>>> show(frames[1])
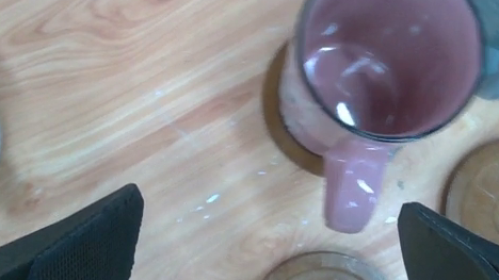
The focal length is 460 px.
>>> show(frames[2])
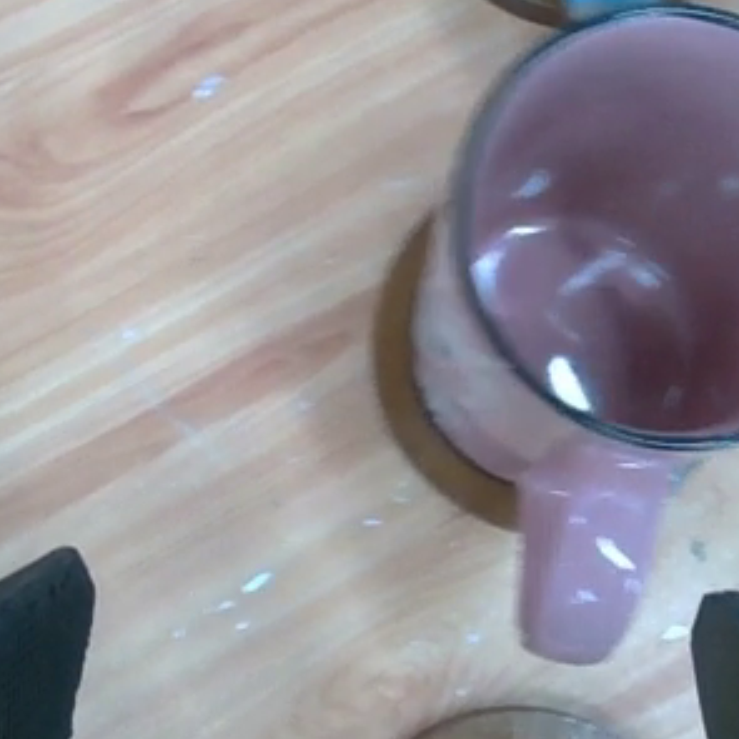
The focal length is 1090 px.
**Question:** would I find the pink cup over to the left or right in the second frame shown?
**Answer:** right

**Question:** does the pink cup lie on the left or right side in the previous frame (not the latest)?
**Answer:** right

